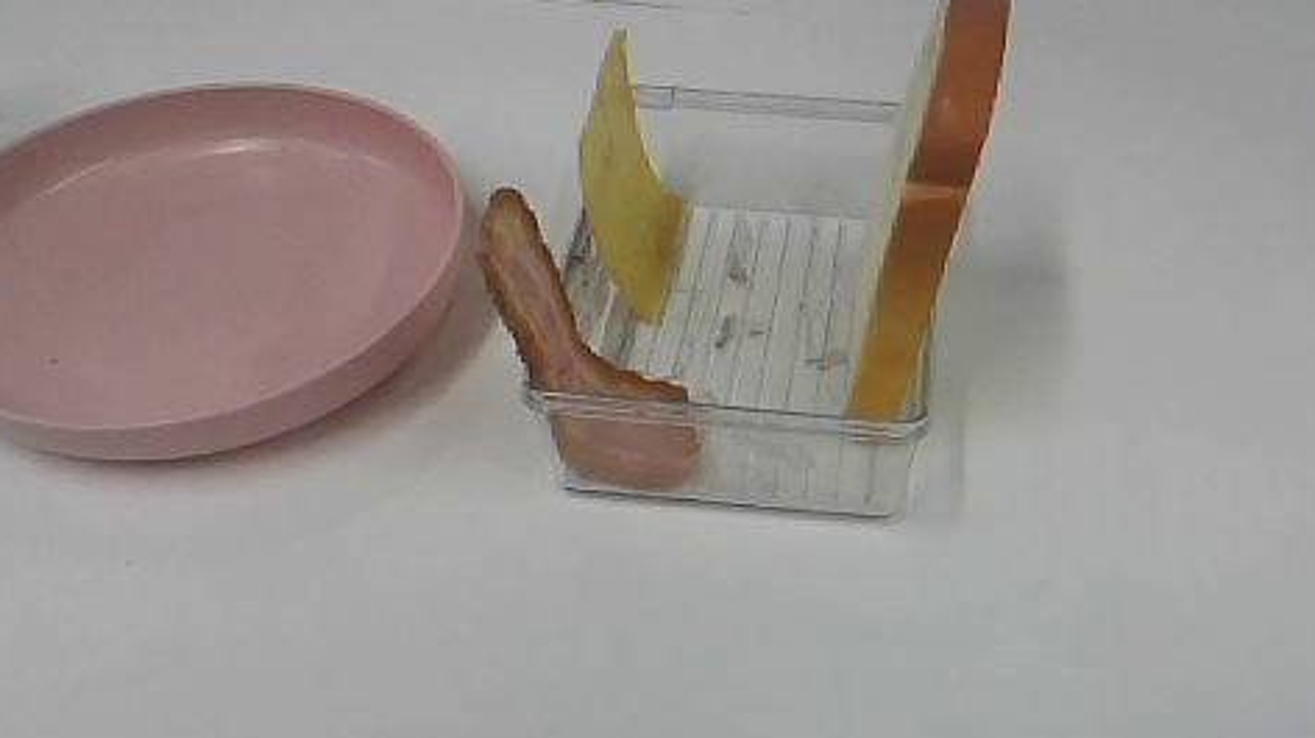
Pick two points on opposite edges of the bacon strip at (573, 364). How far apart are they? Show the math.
Real size ~ 9.8 cm
Opposite edges: (477, 250), (673, 482)
Size in the image = sqrt((673 - 477)**2 + (482 - 250)**2) = 304 px
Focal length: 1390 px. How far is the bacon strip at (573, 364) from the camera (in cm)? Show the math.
Distance = focal length * real size / size in the image = 1390 * 9.8 / 304 = 44.8 cm
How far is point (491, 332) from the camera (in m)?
0.538
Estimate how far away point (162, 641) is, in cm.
44.0
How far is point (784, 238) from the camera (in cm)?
57.6
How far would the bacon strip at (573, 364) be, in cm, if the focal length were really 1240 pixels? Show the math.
Distance = focal length * real size / size in the image = 1240 * 9.8 / 304 = 40.0 cm
